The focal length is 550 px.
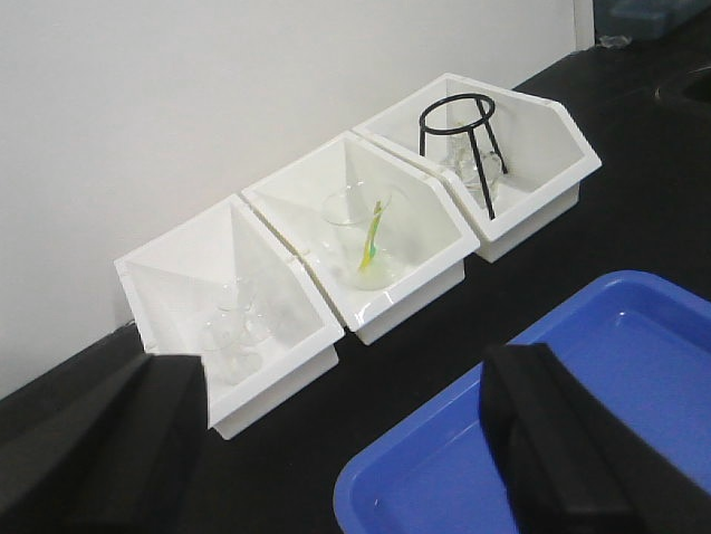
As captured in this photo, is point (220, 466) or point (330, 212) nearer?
point (220, 466)

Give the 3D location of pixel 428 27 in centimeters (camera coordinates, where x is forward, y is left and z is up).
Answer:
(73.5, -9.7, 32.3)

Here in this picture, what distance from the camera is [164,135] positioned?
0.628 meters

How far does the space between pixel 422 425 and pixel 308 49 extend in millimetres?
463

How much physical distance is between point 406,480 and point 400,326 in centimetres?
16.1

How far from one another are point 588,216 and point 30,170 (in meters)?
0.597

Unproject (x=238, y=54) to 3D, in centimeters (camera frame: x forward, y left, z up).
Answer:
(62.7, 13.6, 24.6)

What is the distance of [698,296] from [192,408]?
46.0 cm

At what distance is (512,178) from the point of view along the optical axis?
2.237 ft

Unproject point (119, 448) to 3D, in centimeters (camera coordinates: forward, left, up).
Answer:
(9.1, 3.8, -3.0)

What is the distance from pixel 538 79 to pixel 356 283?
0.477m

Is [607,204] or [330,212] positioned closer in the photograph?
[607,204]

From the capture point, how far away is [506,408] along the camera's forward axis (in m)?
0.109

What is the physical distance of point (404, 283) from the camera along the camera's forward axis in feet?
1.691

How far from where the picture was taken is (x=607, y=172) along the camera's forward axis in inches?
25.41

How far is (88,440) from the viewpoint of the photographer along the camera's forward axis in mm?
86

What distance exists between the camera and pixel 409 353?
53.6 cm

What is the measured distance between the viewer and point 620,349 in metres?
0.474

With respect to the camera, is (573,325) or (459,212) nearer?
(573,325)

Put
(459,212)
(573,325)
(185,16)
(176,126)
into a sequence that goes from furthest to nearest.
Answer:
(176,126)
(185,16)
(459,212)
(573,325)

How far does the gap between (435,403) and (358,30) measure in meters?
0.476

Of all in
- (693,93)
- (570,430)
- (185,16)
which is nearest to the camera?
(570,430)

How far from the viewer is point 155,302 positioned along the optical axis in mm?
586
